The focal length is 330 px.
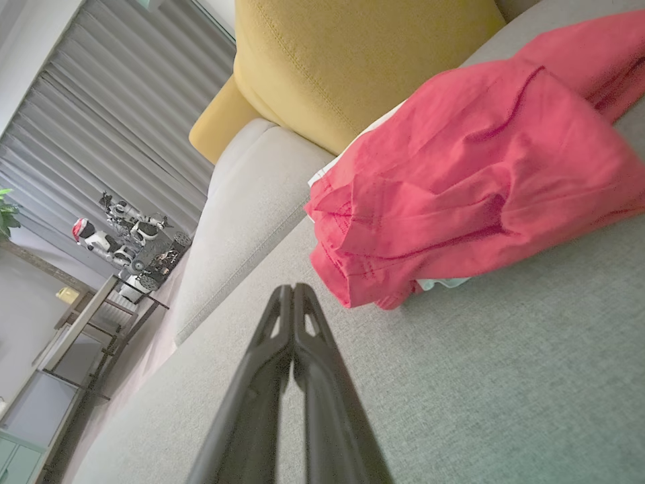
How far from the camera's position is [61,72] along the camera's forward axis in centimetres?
302.4

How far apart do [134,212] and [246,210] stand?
3028 millimetres

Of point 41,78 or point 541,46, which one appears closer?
point 541,46

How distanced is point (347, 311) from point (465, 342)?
0.092 meters

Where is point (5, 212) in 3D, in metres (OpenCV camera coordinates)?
(-2.827, -0.282, 2.670)

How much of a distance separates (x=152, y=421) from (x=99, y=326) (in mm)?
3071

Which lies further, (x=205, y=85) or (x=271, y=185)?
(x=205, y=85)

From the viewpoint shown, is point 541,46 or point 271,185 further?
point 271,185

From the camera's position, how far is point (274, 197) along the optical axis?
712mm

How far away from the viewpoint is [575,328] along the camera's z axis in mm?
151

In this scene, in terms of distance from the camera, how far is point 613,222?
0.165m

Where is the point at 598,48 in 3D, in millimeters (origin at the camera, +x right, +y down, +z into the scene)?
(161, -113, 209)

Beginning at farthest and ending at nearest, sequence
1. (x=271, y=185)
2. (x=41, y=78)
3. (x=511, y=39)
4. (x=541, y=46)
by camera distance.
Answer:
(x=41, y=78)
(x=271, y=185)
(x=511, y=39)
(x=541, y=46)

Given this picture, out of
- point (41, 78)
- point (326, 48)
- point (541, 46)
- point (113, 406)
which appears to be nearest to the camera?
point (541, 46)

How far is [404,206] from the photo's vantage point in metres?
0.188

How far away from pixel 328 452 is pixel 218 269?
69.1 cm

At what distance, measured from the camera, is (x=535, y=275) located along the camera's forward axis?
0.176 meters

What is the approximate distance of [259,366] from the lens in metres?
0.070

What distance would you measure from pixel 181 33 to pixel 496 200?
3884 millimetres

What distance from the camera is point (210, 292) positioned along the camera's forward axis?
2.247 feet

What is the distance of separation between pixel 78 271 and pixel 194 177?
5.474ft

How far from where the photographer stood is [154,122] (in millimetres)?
3391

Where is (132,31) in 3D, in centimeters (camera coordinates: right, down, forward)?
(-179.1, -199.8, 307.3)
